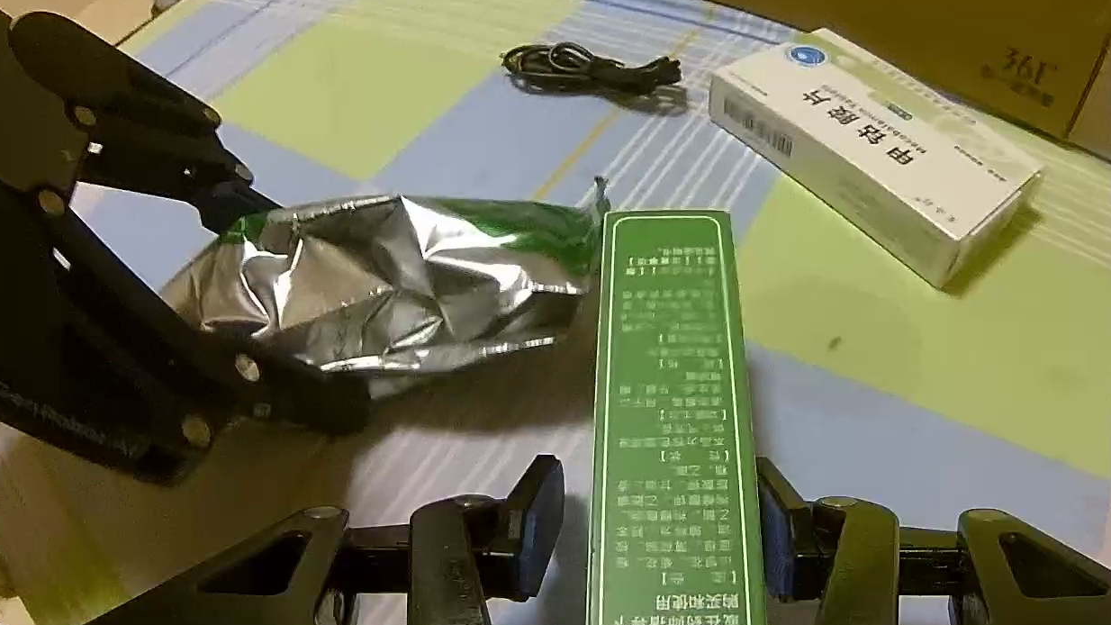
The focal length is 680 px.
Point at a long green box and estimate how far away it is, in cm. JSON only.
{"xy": [674, 584], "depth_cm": 9.5}
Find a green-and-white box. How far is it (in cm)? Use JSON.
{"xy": [909, 165], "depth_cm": 22.1}
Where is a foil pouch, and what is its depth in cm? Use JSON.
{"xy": [393, 291], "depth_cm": 16.8}
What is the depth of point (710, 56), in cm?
30.5
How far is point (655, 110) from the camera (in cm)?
27.9
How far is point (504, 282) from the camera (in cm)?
16.3
